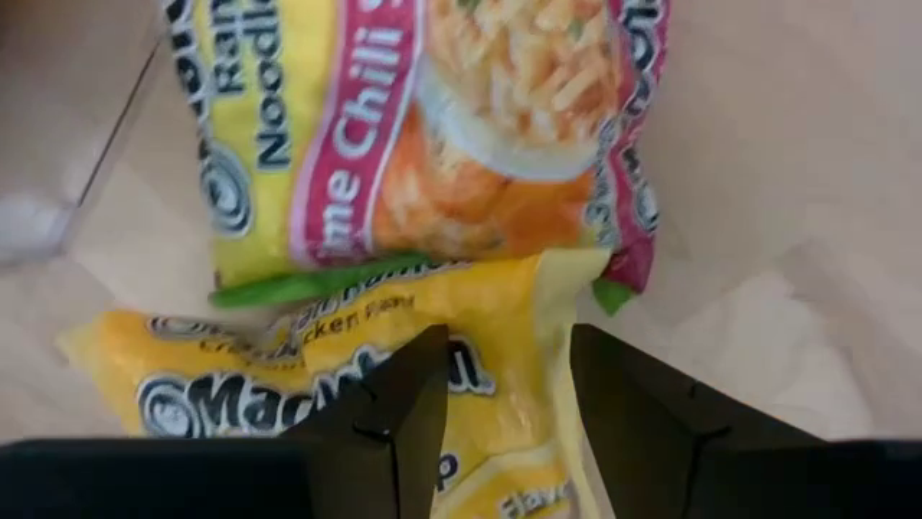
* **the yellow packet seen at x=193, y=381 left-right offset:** Left 7.8 cm
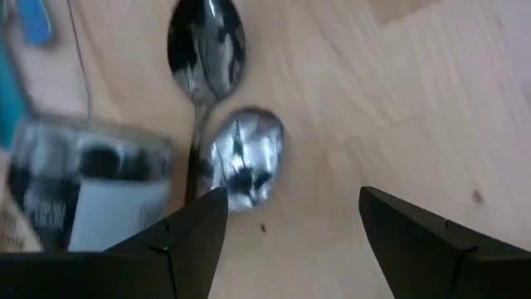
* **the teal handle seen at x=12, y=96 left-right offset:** Left 14.3 cm
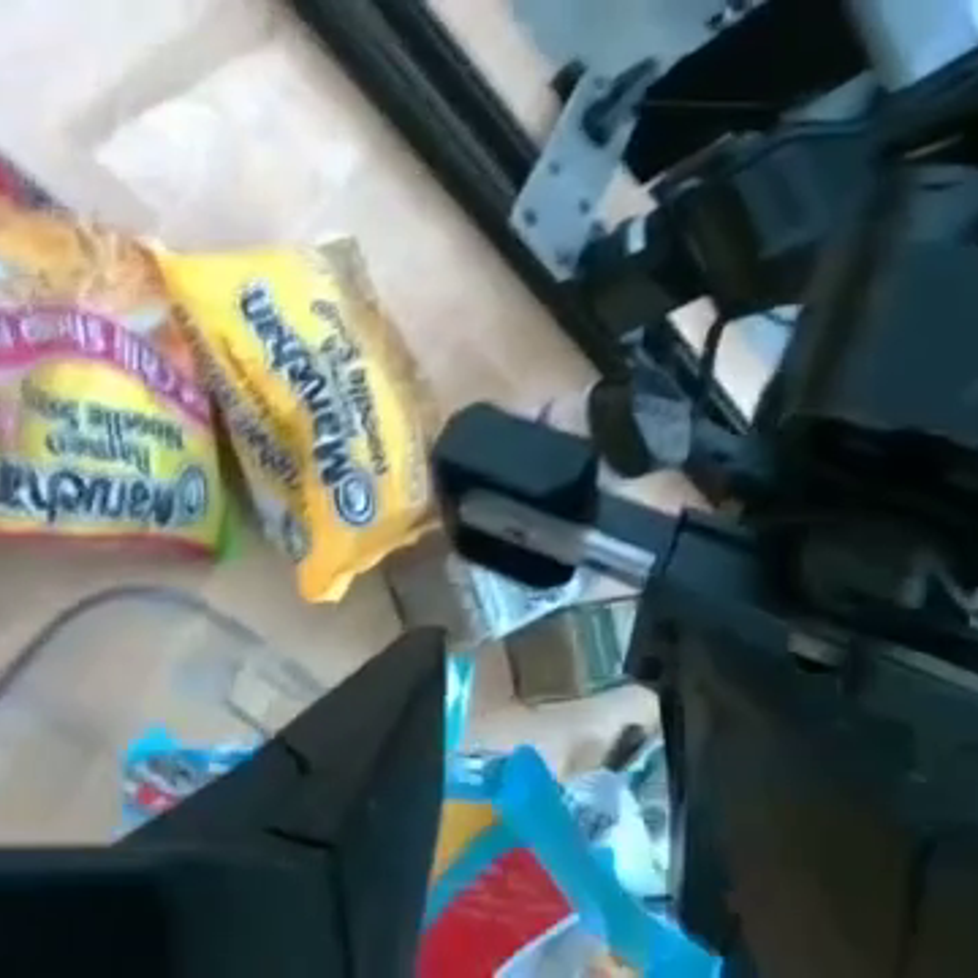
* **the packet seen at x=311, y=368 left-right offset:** Left 6.8 cm
